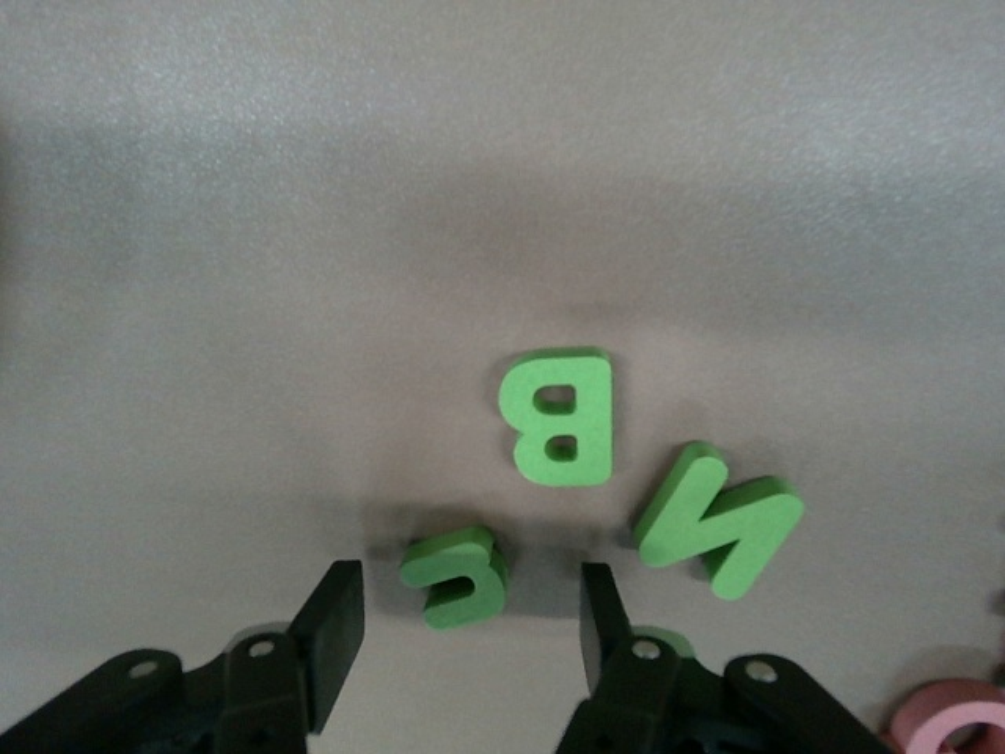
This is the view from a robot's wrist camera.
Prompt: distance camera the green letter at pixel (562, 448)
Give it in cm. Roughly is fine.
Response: 14 centimetres

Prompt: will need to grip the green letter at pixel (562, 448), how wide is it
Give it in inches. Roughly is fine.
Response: 1 inch

